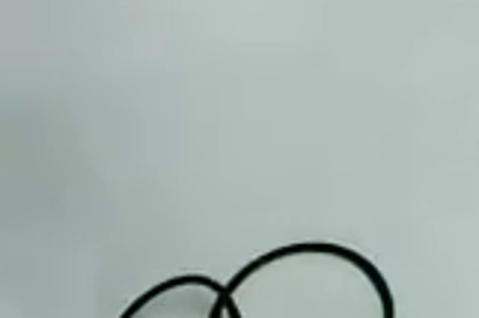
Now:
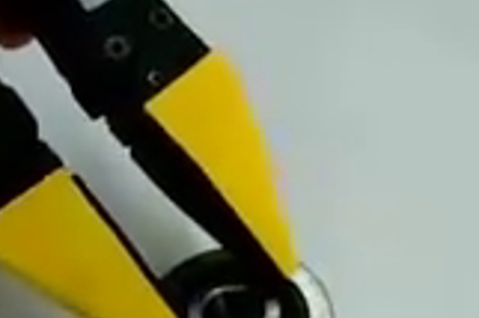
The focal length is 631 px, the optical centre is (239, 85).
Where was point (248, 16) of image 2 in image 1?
out of view
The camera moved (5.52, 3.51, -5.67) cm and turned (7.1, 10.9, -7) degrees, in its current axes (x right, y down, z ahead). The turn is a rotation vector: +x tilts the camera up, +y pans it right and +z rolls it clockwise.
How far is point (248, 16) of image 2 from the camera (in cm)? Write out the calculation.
Same point in image 1: out of view, so can't triangulate
Depth ≈ 26.8 cm
